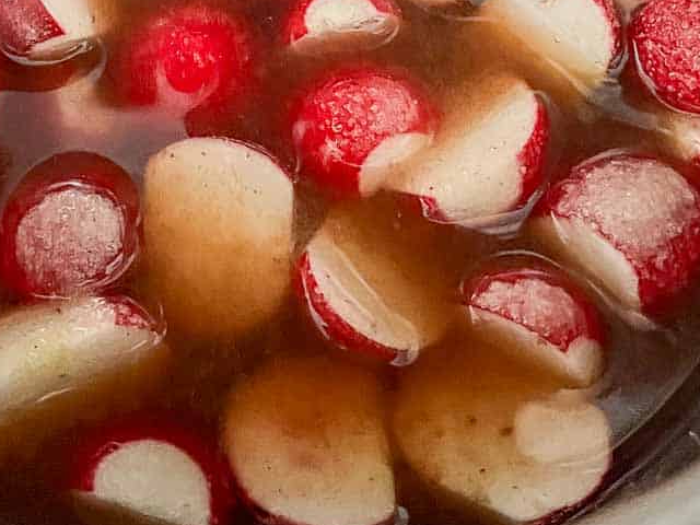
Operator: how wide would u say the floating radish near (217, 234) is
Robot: 2.4cm
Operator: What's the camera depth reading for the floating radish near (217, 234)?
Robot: 32.5cm
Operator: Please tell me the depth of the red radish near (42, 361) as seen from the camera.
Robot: 31.1cm
